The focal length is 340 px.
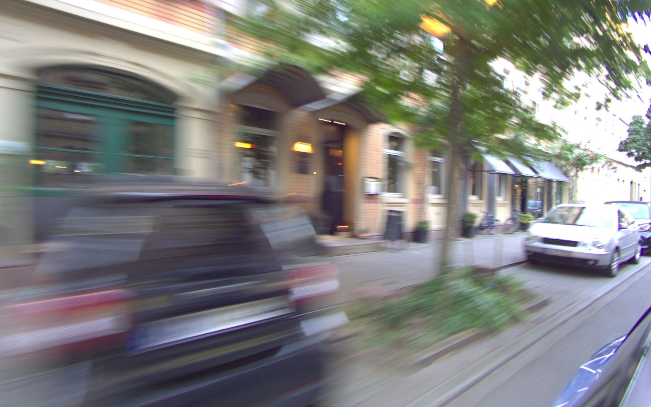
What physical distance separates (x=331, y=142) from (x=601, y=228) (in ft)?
19.4

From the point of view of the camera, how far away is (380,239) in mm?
8400

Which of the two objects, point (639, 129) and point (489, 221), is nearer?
point (489, 221)

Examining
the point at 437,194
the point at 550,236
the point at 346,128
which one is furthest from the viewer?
the point at 437,194

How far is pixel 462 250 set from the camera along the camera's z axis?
8698mm

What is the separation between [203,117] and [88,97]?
170 cm

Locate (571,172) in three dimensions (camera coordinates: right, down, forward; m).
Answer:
(14.23, -1.50, 19.10)

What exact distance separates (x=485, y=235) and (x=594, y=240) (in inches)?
206

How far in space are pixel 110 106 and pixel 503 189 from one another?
47.9 ft

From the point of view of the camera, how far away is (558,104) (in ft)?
21.7

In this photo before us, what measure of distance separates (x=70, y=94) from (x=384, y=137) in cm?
693

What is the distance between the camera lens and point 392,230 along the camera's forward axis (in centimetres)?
833

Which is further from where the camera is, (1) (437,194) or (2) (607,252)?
(1) (437,194)

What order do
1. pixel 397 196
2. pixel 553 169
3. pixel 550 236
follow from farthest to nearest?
pixel 553 169 > pixel 397 196 > pixel 550 236

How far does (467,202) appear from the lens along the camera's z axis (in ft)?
39.7

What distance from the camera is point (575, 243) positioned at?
6.87 metres

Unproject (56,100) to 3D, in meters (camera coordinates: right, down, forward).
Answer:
(-3.89, -1.41, 4.95)

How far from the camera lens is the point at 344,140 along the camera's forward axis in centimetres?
902

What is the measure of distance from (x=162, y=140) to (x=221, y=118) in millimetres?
1600

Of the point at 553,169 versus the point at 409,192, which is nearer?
the point at 409,192

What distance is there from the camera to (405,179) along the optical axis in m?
10.1

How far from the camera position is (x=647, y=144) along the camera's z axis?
680 inches

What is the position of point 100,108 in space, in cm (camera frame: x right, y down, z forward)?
(-348, -138, 530)
